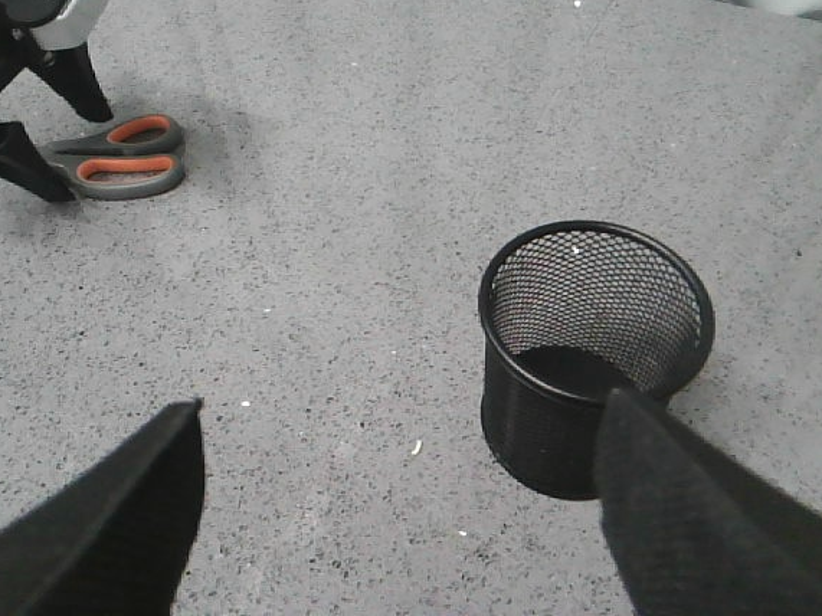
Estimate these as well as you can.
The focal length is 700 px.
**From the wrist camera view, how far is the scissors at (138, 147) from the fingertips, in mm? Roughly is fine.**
415 millimeters.

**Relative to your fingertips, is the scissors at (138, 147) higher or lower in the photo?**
Higher.

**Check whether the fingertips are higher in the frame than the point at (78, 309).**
No.

